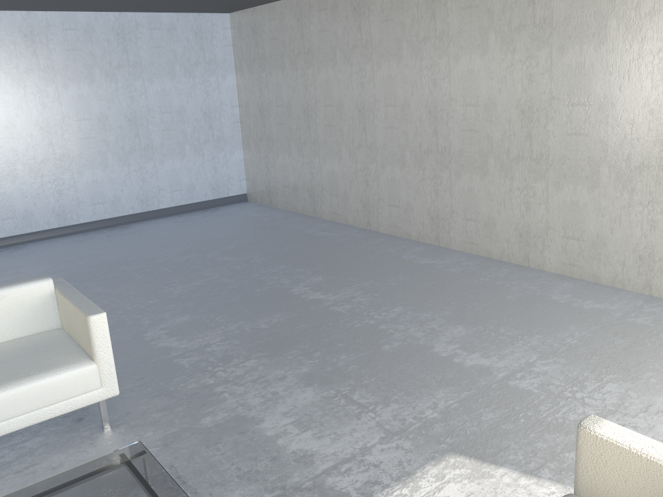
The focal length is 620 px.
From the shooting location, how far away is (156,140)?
25.4 ft

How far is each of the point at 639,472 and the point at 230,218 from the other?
6.43 metres

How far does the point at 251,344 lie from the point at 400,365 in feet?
3.27

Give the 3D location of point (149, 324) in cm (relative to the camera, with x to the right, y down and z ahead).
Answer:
(-129, 54, 439)

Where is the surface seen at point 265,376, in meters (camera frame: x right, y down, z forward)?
(-0.37, 0.72, 3.51)

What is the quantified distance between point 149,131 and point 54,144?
112 centimetres

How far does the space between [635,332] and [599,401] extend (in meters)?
0.95

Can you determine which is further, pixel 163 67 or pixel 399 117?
pixel 163 67

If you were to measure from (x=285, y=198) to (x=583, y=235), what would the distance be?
4.13m

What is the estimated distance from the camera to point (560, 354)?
3.53 m

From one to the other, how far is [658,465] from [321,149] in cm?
577

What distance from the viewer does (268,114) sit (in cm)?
779

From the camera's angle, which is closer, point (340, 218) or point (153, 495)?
point (153, 495)

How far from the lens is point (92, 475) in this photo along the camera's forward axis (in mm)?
2385

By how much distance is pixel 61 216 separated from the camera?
23.7 feet

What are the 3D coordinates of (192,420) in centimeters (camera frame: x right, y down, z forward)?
(-69, 86, 309)

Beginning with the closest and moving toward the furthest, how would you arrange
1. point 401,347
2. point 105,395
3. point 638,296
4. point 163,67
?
point 105,395 → point 401,347 → point 638,296 → point 163,67

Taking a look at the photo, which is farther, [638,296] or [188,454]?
[638,296]

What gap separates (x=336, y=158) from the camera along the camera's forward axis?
270 inches

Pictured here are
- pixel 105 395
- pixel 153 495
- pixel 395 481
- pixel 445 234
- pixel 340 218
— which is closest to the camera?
pixel 153 495

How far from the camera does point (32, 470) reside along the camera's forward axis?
277cm

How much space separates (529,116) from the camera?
15.7ft

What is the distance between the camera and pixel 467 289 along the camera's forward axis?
15.3ft
